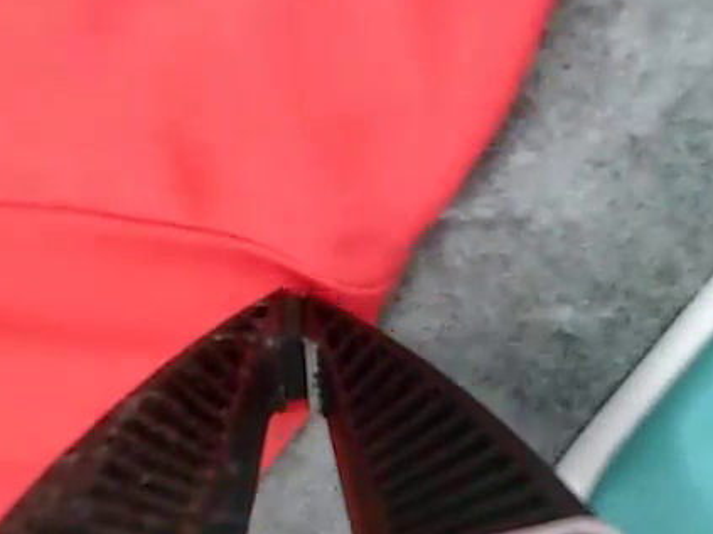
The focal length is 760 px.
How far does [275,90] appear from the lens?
117 millimetres

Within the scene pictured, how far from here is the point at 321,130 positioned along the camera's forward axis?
118mm

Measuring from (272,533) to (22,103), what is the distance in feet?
0.28

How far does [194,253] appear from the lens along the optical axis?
12.6 centimetres

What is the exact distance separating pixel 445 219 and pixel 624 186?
29 mm

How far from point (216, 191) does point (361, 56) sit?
3.2 cm

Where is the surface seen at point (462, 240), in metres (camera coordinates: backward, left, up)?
(-0.126, -0.017, 0.004)

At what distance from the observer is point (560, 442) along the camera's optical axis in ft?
0.46

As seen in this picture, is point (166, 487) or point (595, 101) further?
point (595, 101)

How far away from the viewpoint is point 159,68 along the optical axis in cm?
11.6

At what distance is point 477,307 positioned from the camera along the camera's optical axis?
130mm

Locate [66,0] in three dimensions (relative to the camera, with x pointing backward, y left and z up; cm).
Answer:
(-11.2, 4.3, 4.0)

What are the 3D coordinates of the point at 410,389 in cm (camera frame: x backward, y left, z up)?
(-10.7, -0.7, -1.7)

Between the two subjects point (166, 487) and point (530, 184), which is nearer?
point (166, 487)

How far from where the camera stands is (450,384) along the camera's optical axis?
10.7 centimetres

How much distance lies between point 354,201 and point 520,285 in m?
0.03

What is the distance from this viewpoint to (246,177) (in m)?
0.12

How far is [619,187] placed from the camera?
124mm

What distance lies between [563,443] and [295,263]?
0.06 meters

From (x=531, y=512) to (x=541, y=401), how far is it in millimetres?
54

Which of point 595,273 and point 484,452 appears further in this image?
point 595,273
